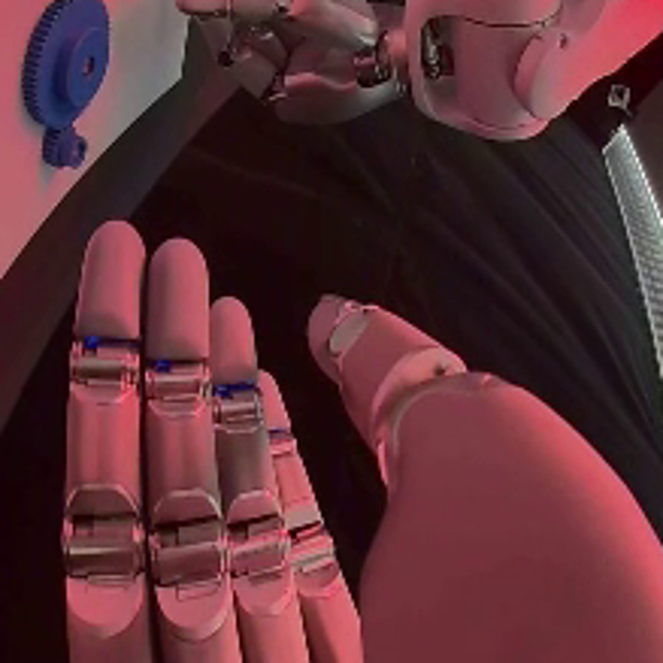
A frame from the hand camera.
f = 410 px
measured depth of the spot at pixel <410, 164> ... 109.9 centimeters.
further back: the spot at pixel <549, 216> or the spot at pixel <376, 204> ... The spot at pixel <549, 216>.
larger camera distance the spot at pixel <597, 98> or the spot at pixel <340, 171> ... The spot at pixel <597, 98>.
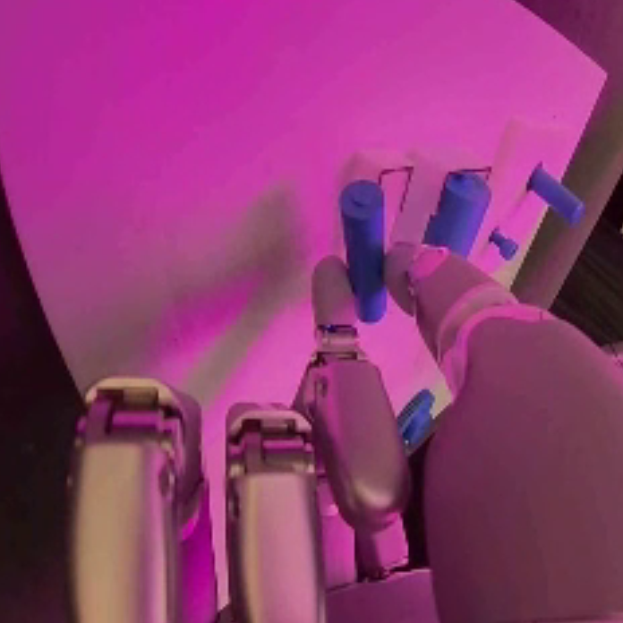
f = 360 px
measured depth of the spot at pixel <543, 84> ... 17.9 centimeters.
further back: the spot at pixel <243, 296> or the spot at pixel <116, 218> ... The spot at pixel <243, 296>.
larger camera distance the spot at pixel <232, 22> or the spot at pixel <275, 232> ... The spot at pixel <275, 232>.
